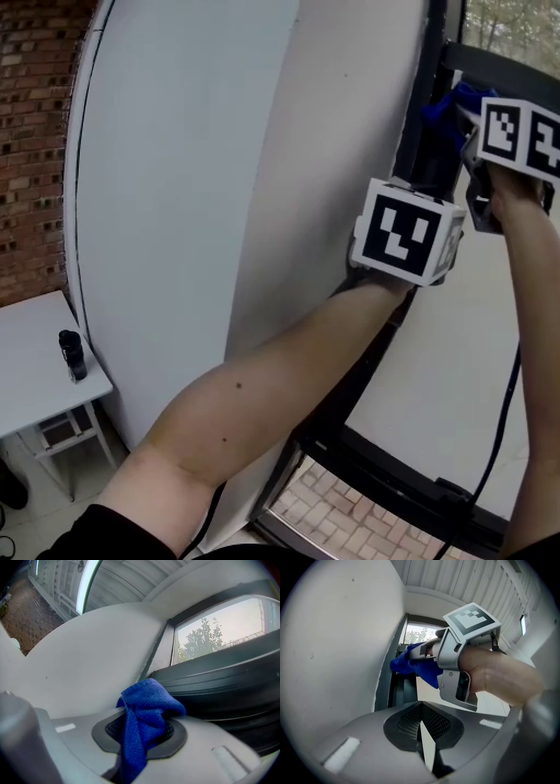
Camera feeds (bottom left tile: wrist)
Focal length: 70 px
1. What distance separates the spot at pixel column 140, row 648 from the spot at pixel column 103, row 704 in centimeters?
~22.4 cm
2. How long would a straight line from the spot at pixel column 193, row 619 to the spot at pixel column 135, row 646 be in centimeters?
~72.5 cm
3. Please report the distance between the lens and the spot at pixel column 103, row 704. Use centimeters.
~14.4 cm
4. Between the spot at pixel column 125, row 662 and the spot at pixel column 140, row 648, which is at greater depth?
the spot at pixel column 140, row 648
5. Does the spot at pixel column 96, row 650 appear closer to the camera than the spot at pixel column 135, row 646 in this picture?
yep
